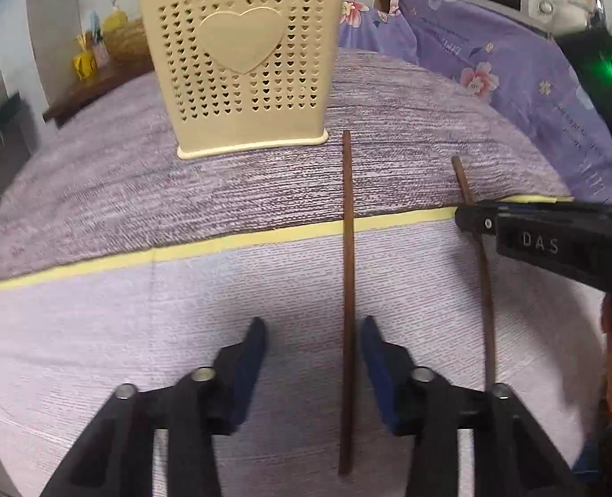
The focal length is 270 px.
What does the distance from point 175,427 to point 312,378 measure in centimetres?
7.3

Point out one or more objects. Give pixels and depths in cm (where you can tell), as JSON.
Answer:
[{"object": "tablecloth", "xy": [135, 311], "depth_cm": 12.9}, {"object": "cream perforated utensil holder", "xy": [242, 58], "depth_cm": 14.9}, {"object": "woven basket", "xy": [126, 39]}]

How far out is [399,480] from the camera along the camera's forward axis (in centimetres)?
8.3

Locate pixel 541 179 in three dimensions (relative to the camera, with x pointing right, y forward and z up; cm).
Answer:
(26.9, 22.0, 8.2)

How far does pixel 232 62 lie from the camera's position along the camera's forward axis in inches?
5.92

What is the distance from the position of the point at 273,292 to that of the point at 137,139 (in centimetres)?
23.8

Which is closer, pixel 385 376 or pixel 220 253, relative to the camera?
pixel 385 376

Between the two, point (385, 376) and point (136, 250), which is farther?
point (136, 250)

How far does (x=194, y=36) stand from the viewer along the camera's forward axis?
0.418ft

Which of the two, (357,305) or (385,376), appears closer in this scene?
(385,376)

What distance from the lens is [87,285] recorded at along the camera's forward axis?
136 mm

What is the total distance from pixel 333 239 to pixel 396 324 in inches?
2.44

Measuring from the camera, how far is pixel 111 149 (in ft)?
0.753

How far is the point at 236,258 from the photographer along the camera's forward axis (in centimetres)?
15.1

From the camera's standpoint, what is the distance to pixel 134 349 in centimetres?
11.6

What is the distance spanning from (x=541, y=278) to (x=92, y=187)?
38.3 centimetres

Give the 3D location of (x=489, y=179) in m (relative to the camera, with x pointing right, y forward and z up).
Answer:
(0.169, 0.205, 0.065)

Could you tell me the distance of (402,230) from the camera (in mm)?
168
